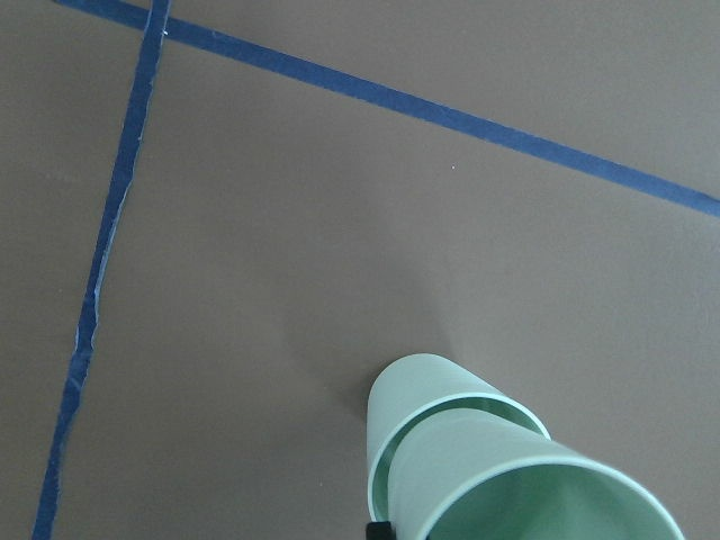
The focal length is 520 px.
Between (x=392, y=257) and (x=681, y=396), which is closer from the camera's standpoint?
(x=392, y=257)

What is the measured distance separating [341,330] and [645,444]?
0.19 metres

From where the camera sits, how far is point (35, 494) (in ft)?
0.86

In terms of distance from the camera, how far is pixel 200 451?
0.888 ft

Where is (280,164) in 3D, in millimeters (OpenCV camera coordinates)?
(-39, -53, 254)

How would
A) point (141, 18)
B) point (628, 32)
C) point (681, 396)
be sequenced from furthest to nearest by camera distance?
point (681, 396), point (628, 32), point (141, 18)

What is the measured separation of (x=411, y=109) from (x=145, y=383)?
0.19 meters

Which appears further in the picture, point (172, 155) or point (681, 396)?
point (681, 396)

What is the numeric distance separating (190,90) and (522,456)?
0.687 feet

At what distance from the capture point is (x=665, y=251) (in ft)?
0.93

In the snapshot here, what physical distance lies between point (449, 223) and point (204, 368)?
145 millimetres

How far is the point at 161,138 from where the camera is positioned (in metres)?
0.25

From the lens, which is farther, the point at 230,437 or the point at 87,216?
the point at 230,437

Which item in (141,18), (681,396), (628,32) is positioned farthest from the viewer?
(681,396)

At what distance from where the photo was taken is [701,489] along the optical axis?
0.31 metres

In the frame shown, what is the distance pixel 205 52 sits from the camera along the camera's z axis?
24.2 centimetres

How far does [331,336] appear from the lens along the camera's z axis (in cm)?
26.9

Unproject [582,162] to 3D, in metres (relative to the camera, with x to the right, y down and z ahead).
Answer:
(0.114, -0.057, 0.270)

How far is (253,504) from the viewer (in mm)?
278

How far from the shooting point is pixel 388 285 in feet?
0.88

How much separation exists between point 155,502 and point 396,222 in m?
0.19

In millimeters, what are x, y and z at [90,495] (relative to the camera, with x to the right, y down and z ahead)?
(-138, 114, 268)

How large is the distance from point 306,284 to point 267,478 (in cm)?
10.7
